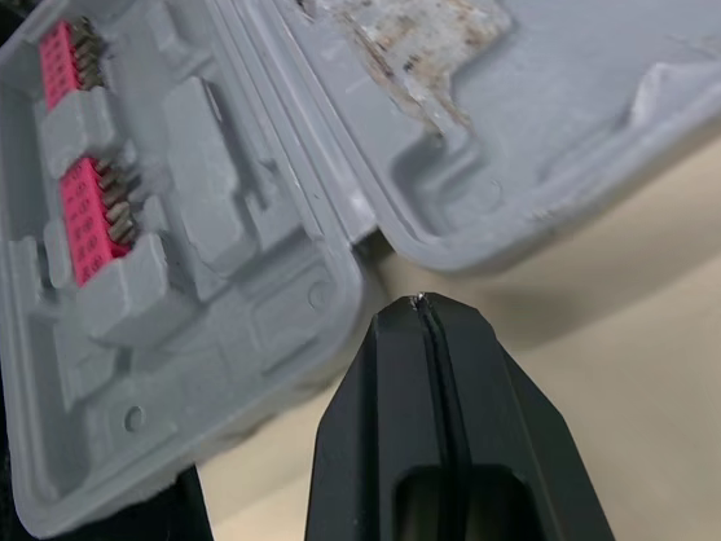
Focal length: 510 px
**Check whether point (587,409) lies at a greater depth than point (637,172). (yes/no)**
yes

**I want to know how far point (197,154) is from the camera. I need it in mm. Digits only.**
149

**depth from camera for point (172,392)
I need it in mm. Digits only.**
153

